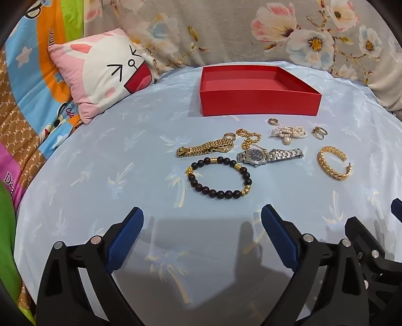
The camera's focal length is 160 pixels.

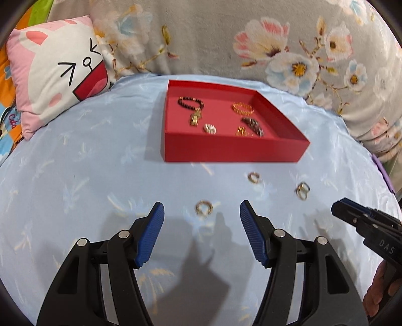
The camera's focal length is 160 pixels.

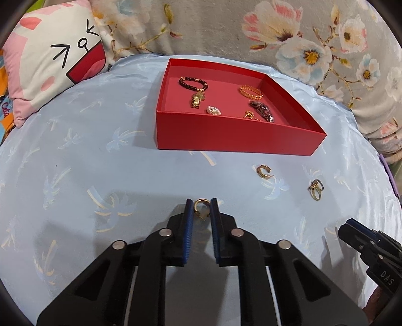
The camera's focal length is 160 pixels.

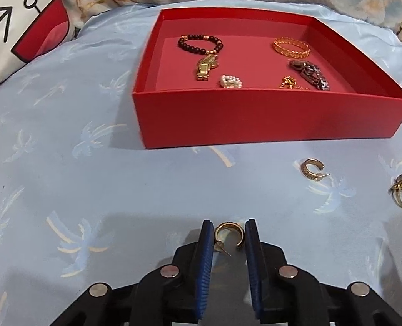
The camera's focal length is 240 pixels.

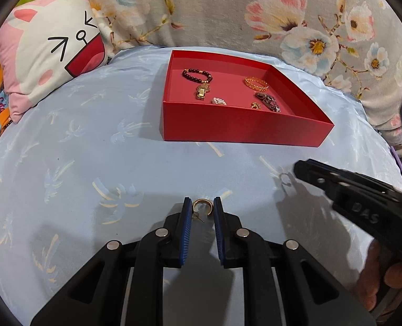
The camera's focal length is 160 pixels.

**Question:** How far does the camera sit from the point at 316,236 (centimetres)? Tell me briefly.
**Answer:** 12cm or so.

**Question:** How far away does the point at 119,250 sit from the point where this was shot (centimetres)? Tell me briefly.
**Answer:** Estimated at 6cm.

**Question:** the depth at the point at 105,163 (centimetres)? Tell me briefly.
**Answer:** About 14cm from the camera.

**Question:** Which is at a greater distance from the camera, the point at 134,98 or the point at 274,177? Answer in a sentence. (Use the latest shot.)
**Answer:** It's the point at 134,98.

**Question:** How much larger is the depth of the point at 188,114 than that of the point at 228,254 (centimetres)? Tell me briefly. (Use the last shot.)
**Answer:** 8cm behind.

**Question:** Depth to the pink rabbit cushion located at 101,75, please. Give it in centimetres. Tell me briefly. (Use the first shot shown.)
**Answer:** Roughly 35cm.

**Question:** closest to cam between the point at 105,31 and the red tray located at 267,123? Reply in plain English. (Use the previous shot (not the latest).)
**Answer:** The red tray located at 267,123, by the look of it.

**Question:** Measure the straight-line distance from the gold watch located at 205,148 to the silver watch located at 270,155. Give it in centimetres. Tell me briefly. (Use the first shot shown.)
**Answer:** Close to 8cm.

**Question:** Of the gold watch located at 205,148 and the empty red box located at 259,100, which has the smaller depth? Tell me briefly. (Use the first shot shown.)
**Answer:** Closer: the gold watch

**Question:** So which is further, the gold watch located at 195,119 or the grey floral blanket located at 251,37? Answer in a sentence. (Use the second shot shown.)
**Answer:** The more distant is the grey floral blanket.

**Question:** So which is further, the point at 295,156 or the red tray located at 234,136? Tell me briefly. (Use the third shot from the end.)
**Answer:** Farther: the point at 295,156

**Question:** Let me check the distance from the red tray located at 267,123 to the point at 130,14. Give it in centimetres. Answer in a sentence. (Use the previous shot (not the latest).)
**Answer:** My estimate is 37cm.

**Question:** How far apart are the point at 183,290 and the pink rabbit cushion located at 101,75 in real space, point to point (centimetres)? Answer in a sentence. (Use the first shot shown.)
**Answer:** I get 54cm.

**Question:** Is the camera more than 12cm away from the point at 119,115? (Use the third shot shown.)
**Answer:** yes

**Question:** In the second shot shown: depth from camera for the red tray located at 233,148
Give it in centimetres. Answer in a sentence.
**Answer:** That's 20cm.

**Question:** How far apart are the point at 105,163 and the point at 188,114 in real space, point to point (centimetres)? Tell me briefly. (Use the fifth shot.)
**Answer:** About 10cm apart.

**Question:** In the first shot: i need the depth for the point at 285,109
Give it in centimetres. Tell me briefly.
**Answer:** Roughly 24cm from the viewpoint.

